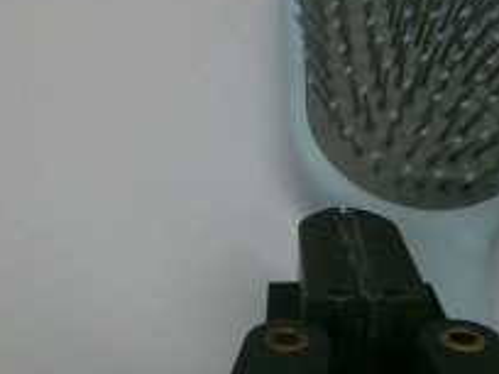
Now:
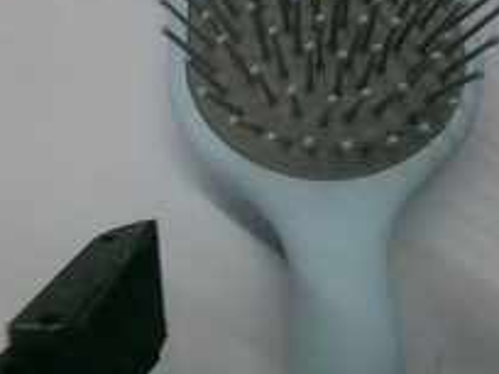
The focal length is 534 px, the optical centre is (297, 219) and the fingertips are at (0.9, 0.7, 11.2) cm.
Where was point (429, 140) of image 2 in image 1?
out of view
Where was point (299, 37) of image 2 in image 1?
[402, 72]
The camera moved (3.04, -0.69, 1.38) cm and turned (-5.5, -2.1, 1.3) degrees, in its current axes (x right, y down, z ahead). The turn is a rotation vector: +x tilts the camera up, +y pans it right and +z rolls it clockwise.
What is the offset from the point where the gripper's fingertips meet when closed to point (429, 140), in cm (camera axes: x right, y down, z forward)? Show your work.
Same point in image 1: out of view, so can't triangulate
Depth by eye ≈ 11.8 cm
Right of the camera = (x − centre x) × depth ÷ focal length = (429 − 297) × 11.8 ÷ 534 = 2.9 cm
Down from the camera = (y − centre y) × depth ÷ focal length = (140 − 219) × 11.8 ÷ 534 = -1.7 cm
Offset = (right, down, depth) − fingertips = (2.9, -1.7, 11.8) − (0.9, 0.7, 11.2) = (2.0, -2.4, 0.6) cm
If I closed now, would that point be between the fingertips? no
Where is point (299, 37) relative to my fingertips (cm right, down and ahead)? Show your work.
Same point in image 1: (402, 72)
Lens distortion: small
With the camera's turn undone = (402, 72) rotated by (5.5, 2.1, -1.3) degrees = (422, 11)
Shift in x = 422 − 299 = 123 px
Pixels from centre = 422 − 297 = 125 px
Depth = (focal length × move right − pixels from centre × move ahead) ÷ shift = (534 × 3.04 − 125 × 1.38) ÷ 123 = (1623.36 − 172.5) ÷ 123 = 1450.86 ÷ 123 = 11.8 cm
Right of the camera = (x − centre x) × depth ÷ focal length = (299 − 297) × 11.8 ÷ 534 = 0.0 cm
Down from the camera = (y − centre y) × depth ÷ focal length = (37 − 219) × 11.8 ÷ 534 = -4.0 cm
Offset = (right, down, depth) − fingertips = (0.0, -4.0, 11.8) − (0.9, 0.7, 11.2) = (-0.9, -4.7, 0.6) cm
If I closed now, would that point be between the fingertips? no
